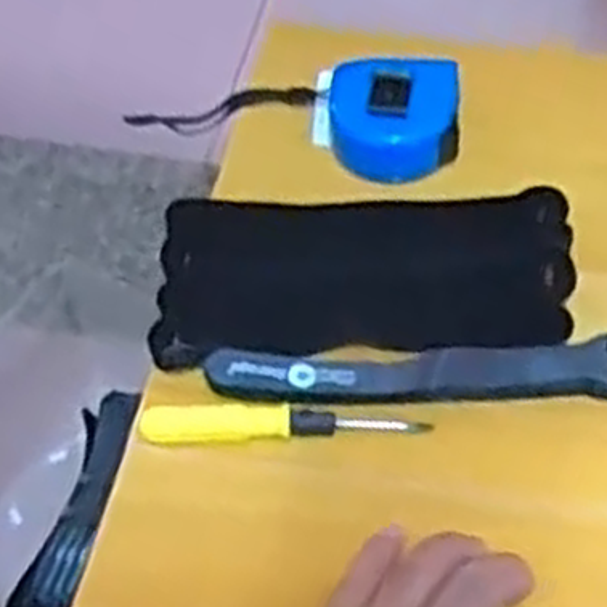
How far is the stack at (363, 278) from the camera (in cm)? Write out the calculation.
Opposite edges: (160, 286), (576, 270)
True span ≈ 20.6 cm
Apparent span = √((576 - 160)² + (286 - 270)²) = 416 px
Focal length ≈ 1250 px
Distance from the camera = focal length × true span / apparent span = 1250 × 20.6 / 416 = 61.9 cm
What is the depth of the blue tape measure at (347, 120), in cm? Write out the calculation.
Opposite edges: (124, 120), (458, 120)
True span ≈ 18.6 cm
Apparent span = 458 - 124 = 334 px
Distance from the camera = focal length × true span / apparent span = 1250 × 18.6 / 334 = 69.6 cm
